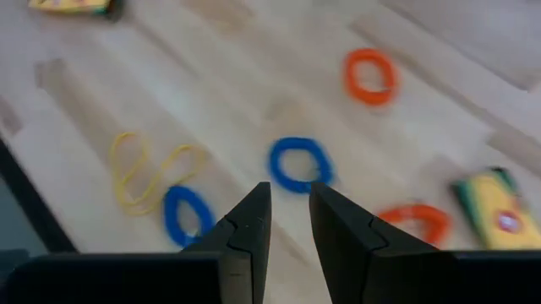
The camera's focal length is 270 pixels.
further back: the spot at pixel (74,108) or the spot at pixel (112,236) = the spot at pixel (74,108)
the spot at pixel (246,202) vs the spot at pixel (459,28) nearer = the spot at pixel (246,202)
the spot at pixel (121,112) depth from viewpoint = 27 centimetres
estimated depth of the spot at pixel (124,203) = 24 centimetres
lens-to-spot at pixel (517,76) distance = 23 centimetres
